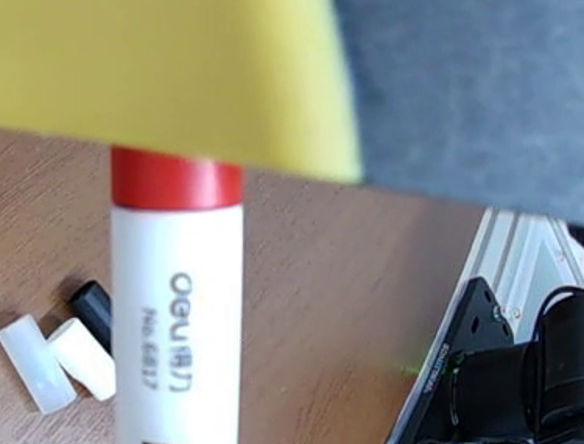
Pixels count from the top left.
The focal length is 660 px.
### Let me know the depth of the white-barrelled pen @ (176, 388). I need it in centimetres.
The depth is 7.4 cm.

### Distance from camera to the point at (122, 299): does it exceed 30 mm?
yes

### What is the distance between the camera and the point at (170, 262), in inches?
The camera is 2.8 in from the point at (170, 262).

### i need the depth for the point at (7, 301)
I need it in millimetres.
Its depth is about 228 mm.

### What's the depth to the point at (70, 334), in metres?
Its depth is about 0.232 m.

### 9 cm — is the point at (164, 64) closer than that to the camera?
yes

